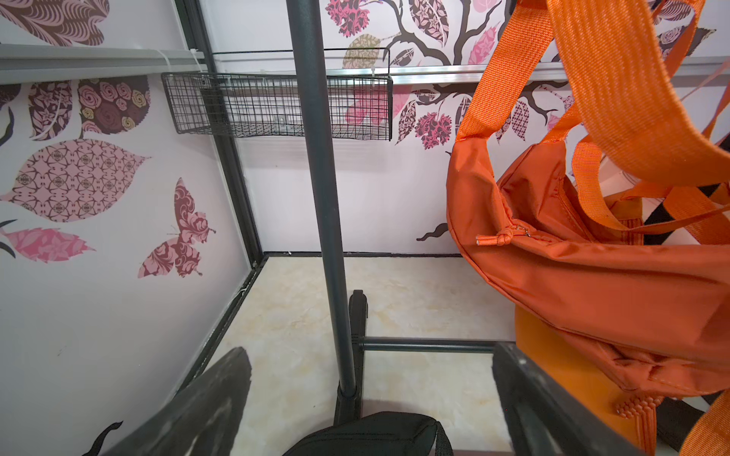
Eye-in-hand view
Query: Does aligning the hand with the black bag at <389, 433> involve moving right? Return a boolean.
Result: true
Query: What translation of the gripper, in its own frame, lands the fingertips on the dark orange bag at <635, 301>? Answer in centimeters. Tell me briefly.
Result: You'd move 21 cm right, 6 cm down and 9 cm forward.
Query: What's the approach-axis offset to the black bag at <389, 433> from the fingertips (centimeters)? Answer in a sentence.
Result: Looking down the gripper's axis, the fingertips are behind the black bag at <389, 433> by 10 cm.
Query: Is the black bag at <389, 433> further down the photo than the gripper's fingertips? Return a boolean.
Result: True.
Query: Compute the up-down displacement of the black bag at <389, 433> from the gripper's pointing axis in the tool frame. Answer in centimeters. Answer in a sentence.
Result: Measured in the wrist cam image, the black bag at <389, 433>'s vertical distance from the end effector's aim line is 27 cm down.
